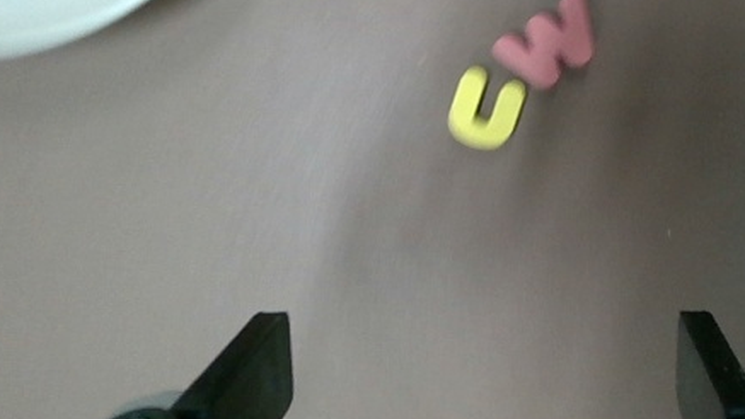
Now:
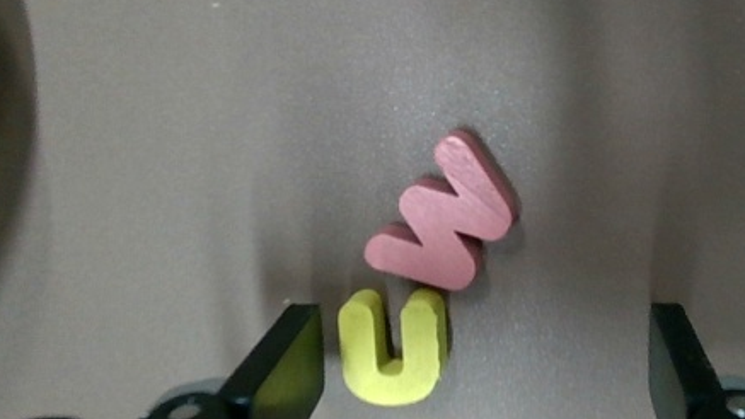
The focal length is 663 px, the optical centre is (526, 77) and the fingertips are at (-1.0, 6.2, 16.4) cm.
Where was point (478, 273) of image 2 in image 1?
[551, 85]
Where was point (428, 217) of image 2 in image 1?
[541, 37]
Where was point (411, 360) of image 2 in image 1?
[495, 122]
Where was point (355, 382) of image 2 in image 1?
[453, 122]
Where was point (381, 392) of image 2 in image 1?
[468, 135]
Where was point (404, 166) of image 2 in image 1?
[534, 3]
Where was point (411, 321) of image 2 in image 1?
[505, 97]
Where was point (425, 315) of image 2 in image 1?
[515, 97]
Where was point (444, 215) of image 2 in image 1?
[551, 39]
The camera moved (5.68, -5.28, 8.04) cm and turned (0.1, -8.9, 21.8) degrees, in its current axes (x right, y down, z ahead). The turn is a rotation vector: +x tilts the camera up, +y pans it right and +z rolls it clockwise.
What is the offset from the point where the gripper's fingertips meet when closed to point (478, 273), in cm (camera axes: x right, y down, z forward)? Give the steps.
Match in image 1: (551, 85)
Lens distortion: small
Without the rotation = (551, 85) rotated by (-0.1, 8.9, -21.8) degrees = (655, 57)
Parallax in y = 57 - 273 = -216 px
Pixels from centre = 57 - 77 = -20 px
Depth = (focal length * move down - pixels from centre * move ahead) / parallax = (663 * (-5.28) - (-20) * 8.04) / (-216) = (-3500.64 - (-160.8)) / (-216) = -3339.84 / (-216) = 15.5 cm
Right of the camera = (x - centre x) * depth / focal length = (478 - 526) * 15.5 / 663 = -1.1 cm
Down from the camera = (y - centre y) * depth / focal length = (273 - 77) * 15.5 / 663 = 4.6 cm
Offset = (right, down, depth) - fingertips = (-1.1, 4.6, 15.5) - (-1.0, 6.2, 16.4) = (-0.1, -1.6, -0.9) cm
Between the fingers? maybe
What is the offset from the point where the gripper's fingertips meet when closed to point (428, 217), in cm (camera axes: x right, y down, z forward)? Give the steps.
Match in image 1: (541, 37)
Lens distortion: small
Without the rotation = (541, 37) rotated by (-0.1, 8.9, -21.8) degrees = (627, 15)
Parallax in y = 15 - 217 = -202 px
Pixels from centre = 15 - 77 = -62 px
Depth = (focal length * move down - pixels from centre * move ahead) / parallax = (663 * (-5.28) - (-62) * 8.04) / (-202) = (-3500.64 - (-498.48)) / (-202) = -3002.16 / (-202) = 14.9 cm
Right of the camera = (x - centre x) * depth / focal length = (428 - 526) * 14.9 / 663 = -2.2 cm
Down from the camera = (y - centre y) * depth / focal length = (217 - 77) * 14.9 / 663 = 3.1 cm
Offset = (right, down, depth) - fingertips = (-2.2, 3.1, 14.9) - (-1.0, 6.2, 16.4) = (-1.2, -3.1, -1.5) cm
Between the fingers? no
